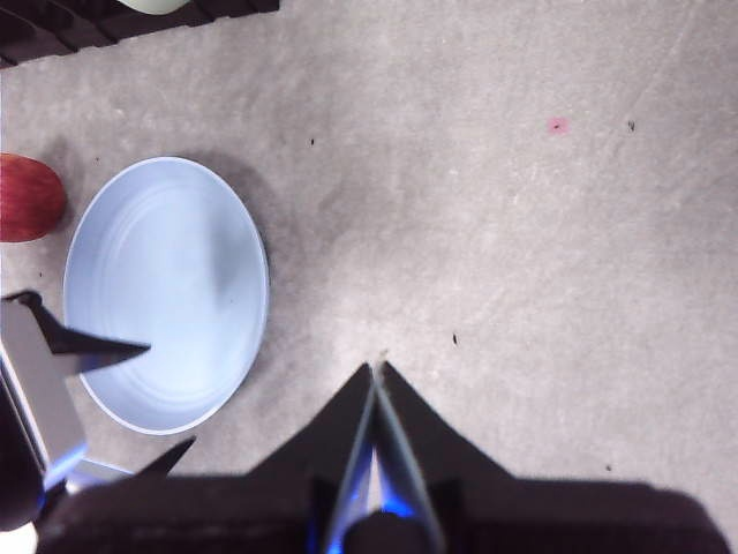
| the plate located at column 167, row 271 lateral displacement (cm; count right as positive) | -16.5 |
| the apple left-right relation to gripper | left |
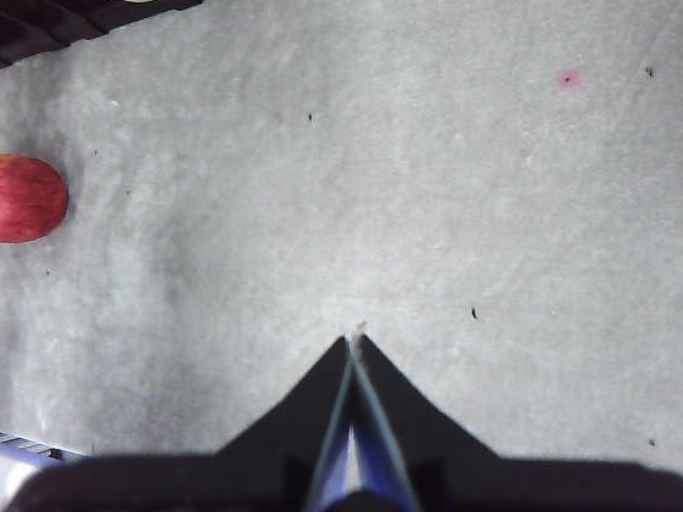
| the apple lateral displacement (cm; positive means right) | -26.7 |
